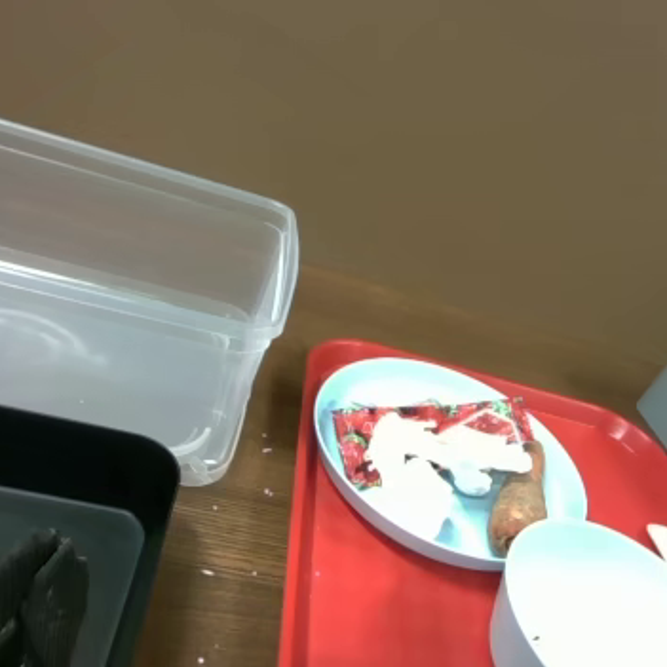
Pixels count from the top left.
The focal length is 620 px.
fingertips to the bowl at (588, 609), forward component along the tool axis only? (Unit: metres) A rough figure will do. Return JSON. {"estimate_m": 0.16}
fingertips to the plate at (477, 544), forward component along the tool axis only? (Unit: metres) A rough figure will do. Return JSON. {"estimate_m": 0.19}
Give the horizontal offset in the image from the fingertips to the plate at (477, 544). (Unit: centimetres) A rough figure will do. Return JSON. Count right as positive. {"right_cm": 6}
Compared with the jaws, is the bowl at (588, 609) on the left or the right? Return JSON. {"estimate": "right"}
